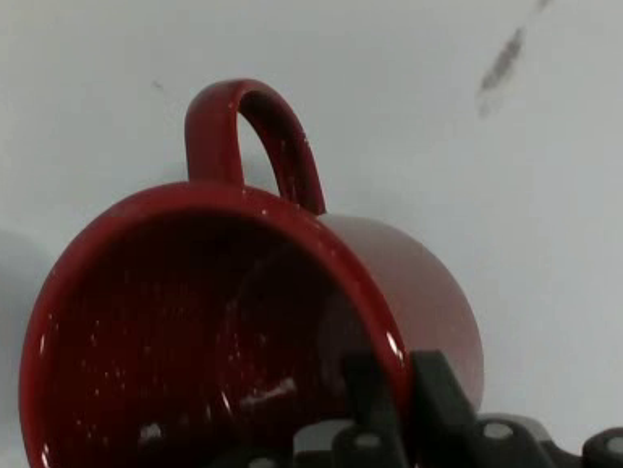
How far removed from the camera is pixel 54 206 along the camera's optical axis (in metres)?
0.326

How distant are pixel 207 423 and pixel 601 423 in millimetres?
109

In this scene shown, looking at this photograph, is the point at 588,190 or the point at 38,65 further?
the point at 38,65

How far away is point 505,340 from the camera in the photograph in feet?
0.940

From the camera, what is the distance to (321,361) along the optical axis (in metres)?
0.264

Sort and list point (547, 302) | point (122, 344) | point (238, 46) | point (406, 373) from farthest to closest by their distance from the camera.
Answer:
point (238, 46) > point (547, 302) > point (122, 344) > point (406, 373)

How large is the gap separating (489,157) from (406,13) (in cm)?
5.3

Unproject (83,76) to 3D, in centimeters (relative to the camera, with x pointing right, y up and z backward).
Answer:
(-7.8, 5.4, -33.3)

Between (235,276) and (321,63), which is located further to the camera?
(321,63)

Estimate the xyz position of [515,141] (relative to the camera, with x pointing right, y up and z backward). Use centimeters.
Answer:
(6.0, 2.7, -29.8)

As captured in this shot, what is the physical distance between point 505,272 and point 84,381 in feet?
0.425

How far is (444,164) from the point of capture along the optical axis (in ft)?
0.987

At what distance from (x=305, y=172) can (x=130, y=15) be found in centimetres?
10.4

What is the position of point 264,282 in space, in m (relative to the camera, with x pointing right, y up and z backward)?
(-0.013, -0.013, -0.264)

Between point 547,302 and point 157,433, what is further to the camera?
point 547,302

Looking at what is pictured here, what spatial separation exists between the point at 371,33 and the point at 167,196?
0.138m

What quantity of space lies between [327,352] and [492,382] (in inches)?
2.08

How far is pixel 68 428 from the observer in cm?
21.9

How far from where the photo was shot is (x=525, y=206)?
0.293m

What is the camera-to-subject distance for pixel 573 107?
0.973 feet

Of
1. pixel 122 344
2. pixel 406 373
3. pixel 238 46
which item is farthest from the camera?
pixel 238 46

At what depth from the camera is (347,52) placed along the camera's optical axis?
1.031 feet

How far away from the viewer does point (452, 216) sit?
29.7cm
